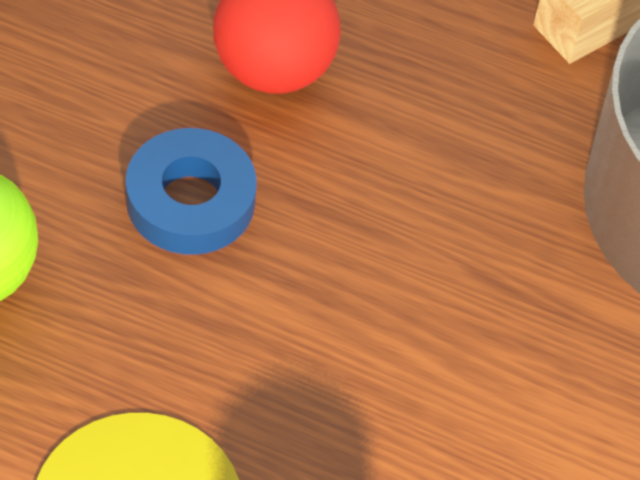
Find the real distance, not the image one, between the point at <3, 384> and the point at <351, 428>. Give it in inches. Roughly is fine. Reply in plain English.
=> About 7 inches.
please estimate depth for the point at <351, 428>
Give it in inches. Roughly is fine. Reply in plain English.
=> It's about 41 inches away.
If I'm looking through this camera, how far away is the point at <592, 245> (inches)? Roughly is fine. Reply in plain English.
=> It's about 44 inches away.
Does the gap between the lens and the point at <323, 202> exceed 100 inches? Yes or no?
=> no
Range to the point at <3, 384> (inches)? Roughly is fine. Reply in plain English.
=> It's about 41 inches away.
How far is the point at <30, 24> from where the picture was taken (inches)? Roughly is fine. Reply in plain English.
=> Its depth is about 46 inches.
